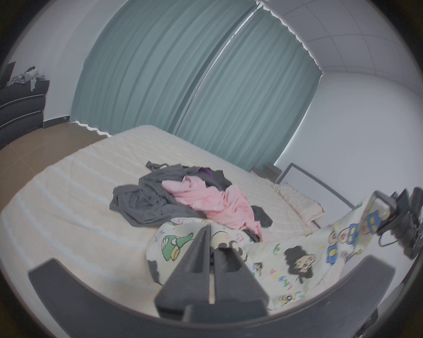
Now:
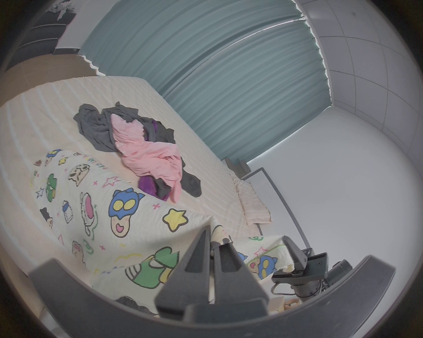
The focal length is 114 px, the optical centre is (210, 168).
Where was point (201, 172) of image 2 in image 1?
[253, 197]
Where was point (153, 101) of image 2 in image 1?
[173, 144]
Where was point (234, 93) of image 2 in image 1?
[239, 104]
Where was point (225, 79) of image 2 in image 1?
[225, 95]
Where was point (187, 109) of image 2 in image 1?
[201, 138]
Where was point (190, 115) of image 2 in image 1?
[206, 143]
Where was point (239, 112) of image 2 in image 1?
[250, 121]
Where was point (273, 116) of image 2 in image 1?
[280, 110]
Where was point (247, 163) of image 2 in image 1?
[274, 164]
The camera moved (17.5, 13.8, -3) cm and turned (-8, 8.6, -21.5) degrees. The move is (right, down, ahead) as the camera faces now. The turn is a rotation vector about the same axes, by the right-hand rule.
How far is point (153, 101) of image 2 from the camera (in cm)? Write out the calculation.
Match in image 1: (173, 144)
Lens distortion: too large to triangulate
Depth ≈ 80.3 cm
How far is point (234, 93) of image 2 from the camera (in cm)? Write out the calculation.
Match in image 1: (239, 104)
Lens distortion: too large to triangulate
Depth ≈ 131.5 cm
